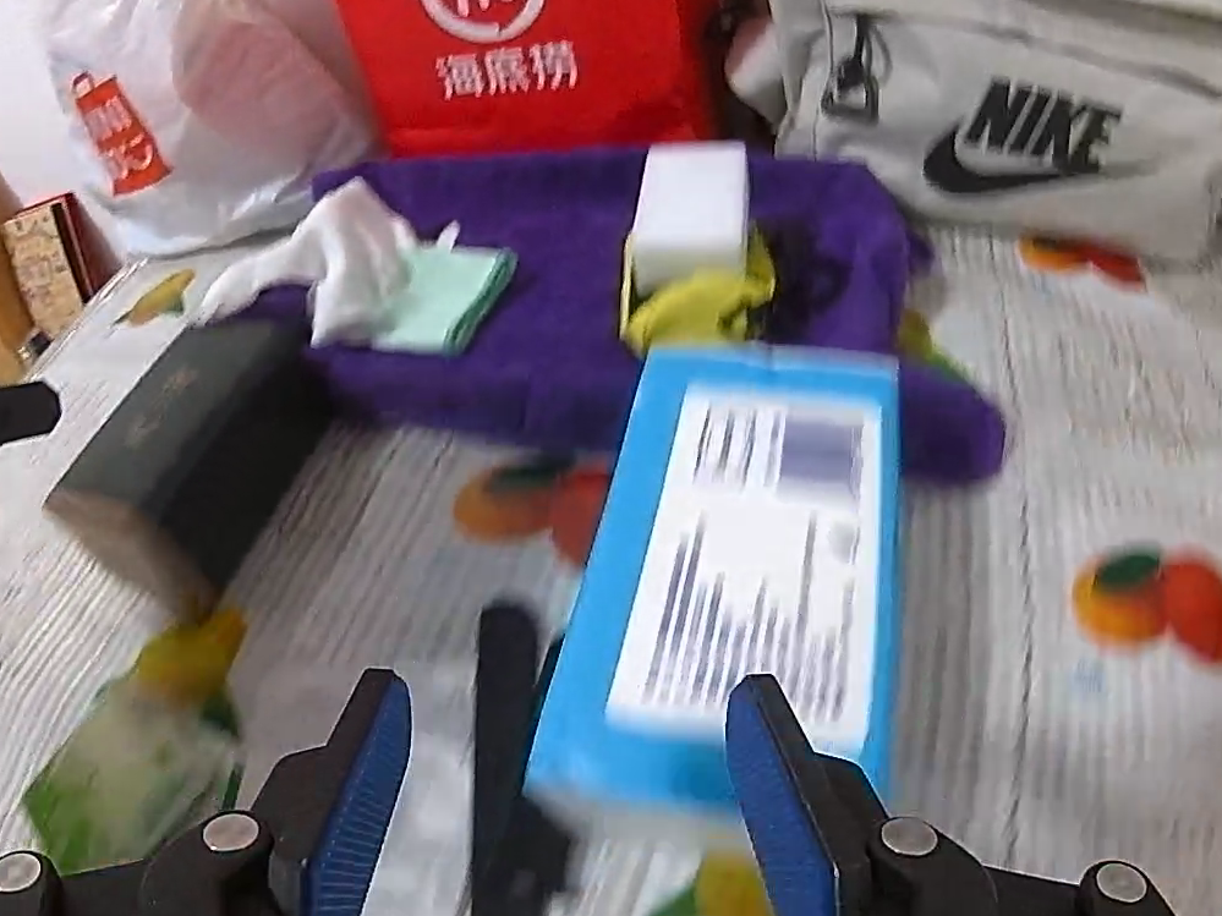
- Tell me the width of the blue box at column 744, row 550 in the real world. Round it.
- 8 cm
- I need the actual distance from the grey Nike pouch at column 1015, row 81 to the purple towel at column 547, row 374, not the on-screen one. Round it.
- 30 cm
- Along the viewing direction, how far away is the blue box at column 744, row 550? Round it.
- 20 cm
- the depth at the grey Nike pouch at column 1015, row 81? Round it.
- 30 cm
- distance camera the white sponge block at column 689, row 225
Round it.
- 31 cm
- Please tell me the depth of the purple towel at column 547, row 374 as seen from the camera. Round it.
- 30 cm
